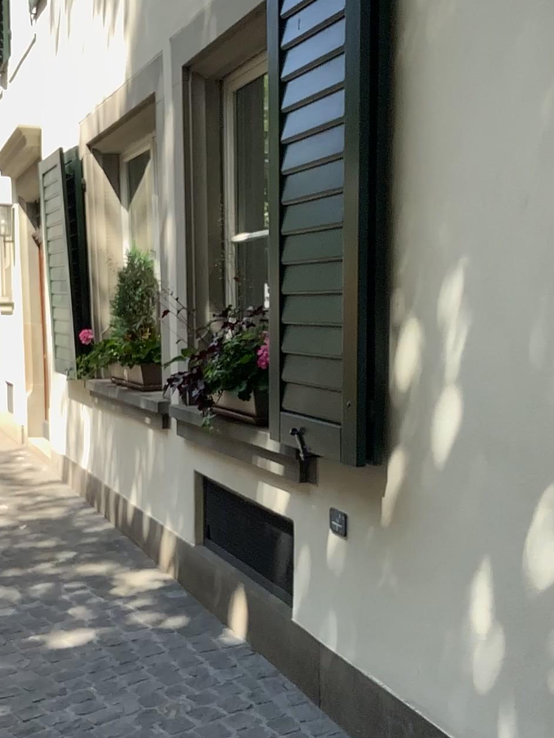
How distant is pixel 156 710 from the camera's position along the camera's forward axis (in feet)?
10.3

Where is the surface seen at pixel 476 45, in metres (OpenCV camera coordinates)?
(0.47, -0.77, 2.27)

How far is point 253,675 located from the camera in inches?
134

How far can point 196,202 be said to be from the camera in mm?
4353

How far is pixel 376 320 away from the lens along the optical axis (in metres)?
2.70

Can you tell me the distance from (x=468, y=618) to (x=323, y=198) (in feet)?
4.20

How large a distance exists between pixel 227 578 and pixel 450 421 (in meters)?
1.96

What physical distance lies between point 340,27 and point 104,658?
244 cm

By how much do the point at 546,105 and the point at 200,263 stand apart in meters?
2.53

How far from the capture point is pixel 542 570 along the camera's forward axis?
6.84 feet

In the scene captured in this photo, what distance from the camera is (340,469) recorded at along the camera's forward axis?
9.50 feet

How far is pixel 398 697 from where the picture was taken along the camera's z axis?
268cm

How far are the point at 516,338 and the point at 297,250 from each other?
94cm

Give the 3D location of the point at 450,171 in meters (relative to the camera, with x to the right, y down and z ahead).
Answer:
(0.43, -0.49, 2.38)

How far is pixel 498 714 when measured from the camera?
7.34 feet

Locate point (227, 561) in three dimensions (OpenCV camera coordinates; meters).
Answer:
(-0.22, 0.85, 4.09)

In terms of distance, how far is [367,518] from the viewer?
2.81 m

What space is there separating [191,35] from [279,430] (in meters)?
1.87
